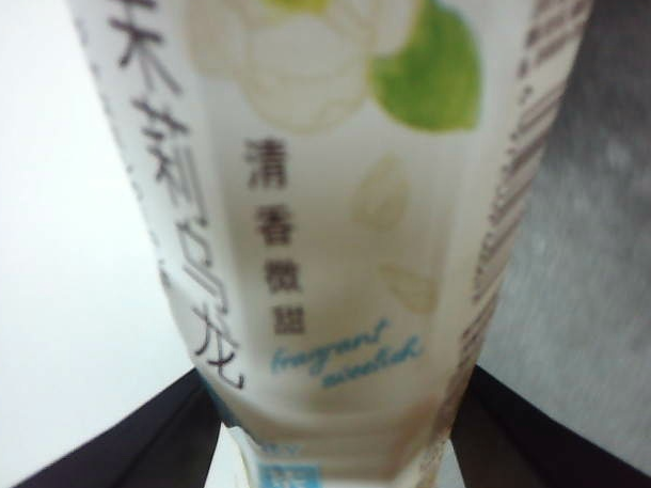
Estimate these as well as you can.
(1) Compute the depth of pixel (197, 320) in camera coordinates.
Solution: 7 centimetres.
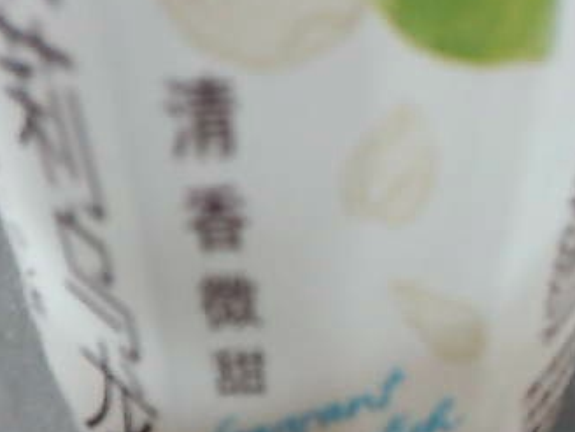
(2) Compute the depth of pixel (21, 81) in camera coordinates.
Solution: 5 centimetres.
